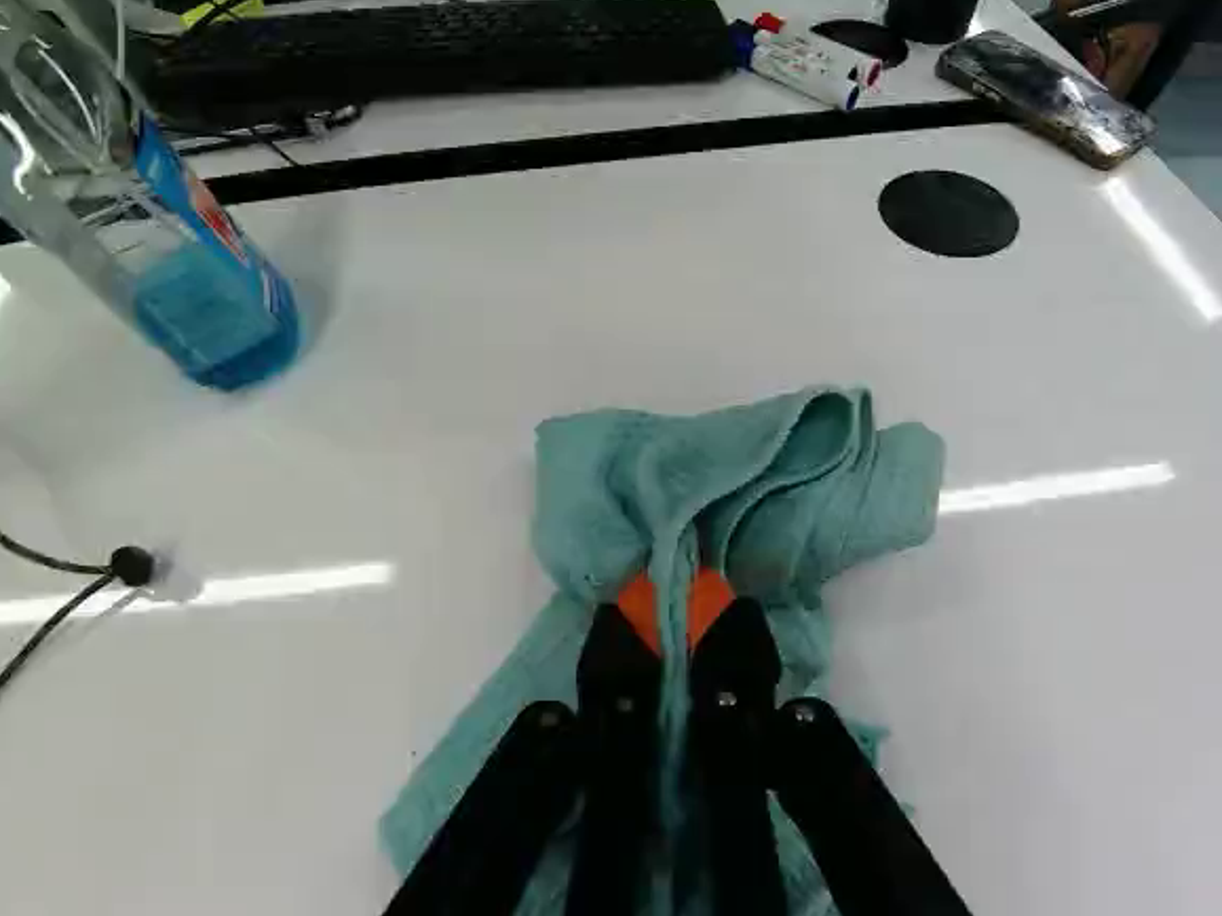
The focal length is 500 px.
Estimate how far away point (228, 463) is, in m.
0.250
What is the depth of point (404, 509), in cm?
23.8
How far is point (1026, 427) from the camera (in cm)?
25.7
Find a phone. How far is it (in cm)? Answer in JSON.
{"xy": [1052, 91], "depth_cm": 37.6}
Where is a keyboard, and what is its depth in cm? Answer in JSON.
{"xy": [444, 47], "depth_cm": 37.2}
